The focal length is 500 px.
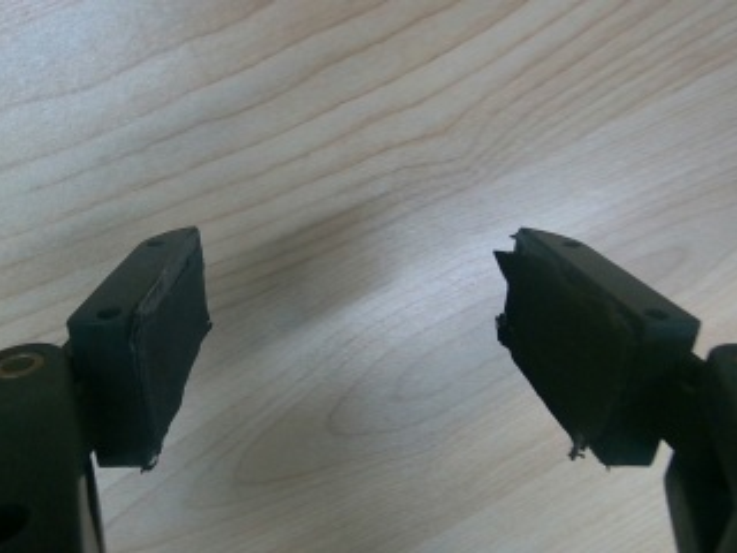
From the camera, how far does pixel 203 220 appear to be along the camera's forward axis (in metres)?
0.131

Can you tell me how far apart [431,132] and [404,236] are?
0.100 feet

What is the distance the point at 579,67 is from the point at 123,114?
13.1cm

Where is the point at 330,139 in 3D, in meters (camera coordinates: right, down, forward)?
(-0.011, -0.038, 0.138)

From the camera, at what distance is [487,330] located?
0.505 ft

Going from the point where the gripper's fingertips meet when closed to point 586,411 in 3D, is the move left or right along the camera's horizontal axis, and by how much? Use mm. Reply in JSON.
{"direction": "right", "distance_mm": 41}

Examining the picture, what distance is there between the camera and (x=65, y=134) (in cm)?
12.1

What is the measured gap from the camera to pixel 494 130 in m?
0.149

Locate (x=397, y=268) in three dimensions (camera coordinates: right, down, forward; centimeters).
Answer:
(0.8, -0.2, 14.6)

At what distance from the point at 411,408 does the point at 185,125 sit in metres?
0.102

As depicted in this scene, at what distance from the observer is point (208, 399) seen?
0.444 feet

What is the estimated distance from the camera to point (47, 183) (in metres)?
0.121

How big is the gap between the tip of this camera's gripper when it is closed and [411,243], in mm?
42

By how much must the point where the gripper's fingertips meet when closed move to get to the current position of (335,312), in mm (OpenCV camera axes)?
(-4, 15, 34)

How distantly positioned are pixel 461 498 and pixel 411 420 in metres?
0.031

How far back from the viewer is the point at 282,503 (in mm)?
143

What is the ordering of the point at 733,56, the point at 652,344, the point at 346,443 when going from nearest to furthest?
the point at 652,344
the point at 346,443
the point at 733,56

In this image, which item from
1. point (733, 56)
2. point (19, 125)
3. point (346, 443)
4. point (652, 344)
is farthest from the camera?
point (733, 56)

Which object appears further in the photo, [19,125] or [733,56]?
[733,56]

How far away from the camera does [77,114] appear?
121 mm

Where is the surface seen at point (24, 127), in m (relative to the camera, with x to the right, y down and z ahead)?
(-0.087, -0.038, 0.119)

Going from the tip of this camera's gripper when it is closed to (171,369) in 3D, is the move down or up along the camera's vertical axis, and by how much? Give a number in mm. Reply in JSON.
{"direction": "down", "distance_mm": 21}

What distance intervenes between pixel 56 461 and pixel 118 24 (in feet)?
0.374

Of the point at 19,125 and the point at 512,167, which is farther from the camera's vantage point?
the point at 512,167

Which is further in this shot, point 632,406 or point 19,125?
point 19,125

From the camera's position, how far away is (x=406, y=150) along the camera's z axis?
0.143m
